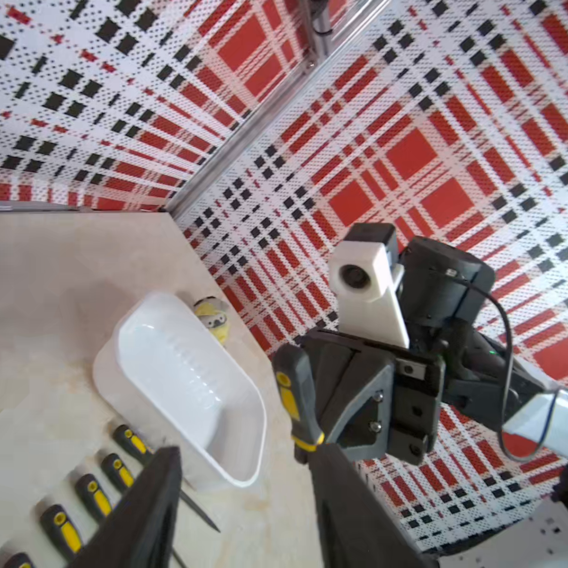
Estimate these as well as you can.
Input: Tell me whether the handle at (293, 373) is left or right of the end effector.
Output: right
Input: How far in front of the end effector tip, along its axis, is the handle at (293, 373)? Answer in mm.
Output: 49 mm
